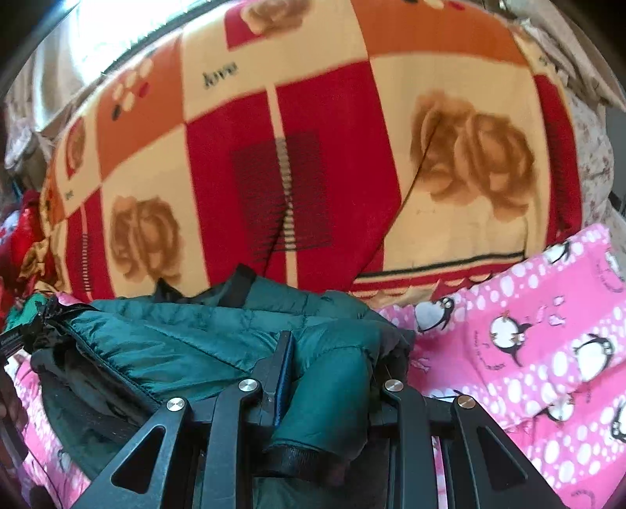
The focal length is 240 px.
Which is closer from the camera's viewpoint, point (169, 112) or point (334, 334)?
point (334, 334)

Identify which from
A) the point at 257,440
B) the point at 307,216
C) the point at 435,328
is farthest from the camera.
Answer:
the point at 307,216

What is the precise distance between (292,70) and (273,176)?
5.65 inches

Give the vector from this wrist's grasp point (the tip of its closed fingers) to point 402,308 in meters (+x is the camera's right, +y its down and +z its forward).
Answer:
(0.098, -0.001, 0.133)

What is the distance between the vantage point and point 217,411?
0.07 metres

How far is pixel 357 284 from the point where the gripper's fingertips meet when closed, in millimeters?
157

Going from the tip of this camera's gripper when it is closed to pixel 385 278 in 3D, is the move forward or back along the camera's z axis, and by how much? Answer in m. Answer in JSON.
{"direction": "forward", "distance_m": 0.140}

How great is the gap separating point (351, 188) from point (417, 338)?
180 millimetres

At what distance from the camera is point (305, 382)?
0.283 feet

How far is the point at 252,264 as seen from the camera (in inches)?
11.45

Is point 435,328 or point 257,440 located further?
point 435,328

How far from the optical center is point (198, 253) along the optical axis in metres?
0.30

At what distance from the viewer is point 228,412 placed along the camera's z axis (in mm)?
65

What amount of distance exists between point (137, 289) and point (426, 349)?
44.6 cm

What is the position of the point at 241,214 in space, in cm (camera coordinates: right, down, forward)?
(-9.0, -7.7, 27.9)

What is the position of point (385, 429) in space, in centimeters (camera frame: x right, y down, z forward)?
(2.4, 5.2, 6.9)

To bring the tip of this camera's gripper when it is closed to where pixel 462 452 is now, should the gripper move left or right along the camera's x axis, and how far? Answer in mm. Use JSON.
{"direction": "right", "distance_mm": 43}

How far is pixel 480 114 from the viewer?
197 millimetres

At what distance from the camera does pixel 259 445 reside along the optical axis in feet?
0.22

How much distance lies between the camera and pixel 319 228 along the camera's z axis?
271mm

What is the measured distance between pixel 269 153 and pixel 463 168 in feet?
0.77

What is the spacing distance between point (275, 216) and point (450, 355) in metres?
0.25

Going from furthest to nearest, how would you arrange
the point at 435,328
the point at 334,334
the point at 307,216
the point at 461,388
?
the point at 307,216
the point at 435,328
the point at 461,388
the point at 334,334

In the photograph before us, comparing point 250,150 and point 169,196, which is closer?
point 250,150

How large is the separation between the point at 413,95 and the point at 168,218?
36.4 centimetres

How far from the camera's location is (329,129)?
237 mm

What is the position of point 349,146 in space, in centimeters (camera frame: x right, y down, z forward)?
(3.9, -14.6, 24.0)
